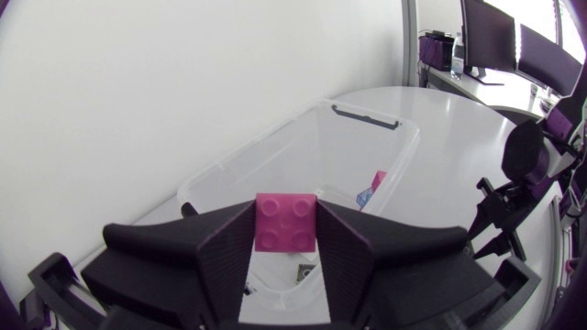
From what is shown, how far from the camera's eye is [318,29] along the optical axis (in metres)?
0.634

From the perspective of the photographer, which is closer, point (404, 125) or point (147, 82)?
point (404, 125)

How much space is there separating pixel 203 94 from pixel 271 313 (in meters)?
0.464

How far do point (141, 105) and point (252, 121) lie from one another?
311mm

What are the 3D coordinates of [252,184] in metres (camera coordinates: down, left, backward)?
(0.051, 0.046, -0.295)

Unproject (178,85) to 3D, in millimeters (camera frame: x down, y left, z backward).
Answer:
(-143, 238, -406)

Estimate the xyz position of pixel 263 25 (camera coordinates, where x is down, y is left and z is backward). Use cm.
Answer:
(-33.9, 5.8, -49.3)

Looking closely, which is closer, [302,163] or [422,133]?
[302,163]

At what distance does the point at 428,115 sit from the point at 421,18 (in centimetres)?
165.8

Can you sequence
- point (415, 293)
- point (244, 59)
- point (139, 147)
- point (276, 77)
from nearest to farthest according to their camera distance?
point (415, 293) < point (139, 147) < point (244, 59) < point (276, 77)

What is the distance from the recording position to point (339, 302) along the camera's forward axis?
0.198ft

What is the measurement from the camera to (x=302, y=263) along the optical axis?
0.951 feet

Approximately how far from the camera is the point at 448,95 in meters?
0.699

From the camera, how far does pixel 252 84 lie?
545 millimetres

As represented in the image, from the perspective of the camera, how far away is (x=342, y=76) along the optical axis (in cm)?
81.6

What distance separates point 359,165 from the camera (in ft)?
1.161

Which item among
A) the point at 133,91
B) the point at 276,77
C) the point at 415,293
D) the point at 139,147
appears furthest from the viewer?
the point at 276,77

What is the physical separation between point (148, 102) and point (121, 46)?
14.1cm

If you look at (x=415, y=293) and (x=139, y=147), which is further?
(x=139, y=147)

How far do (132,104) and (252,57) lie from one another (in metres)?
0.325

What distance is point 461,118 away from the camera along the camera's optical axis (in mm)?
540

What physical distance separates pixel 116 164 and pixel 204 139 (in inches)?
9.12

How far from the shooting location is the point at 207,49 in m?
0.420
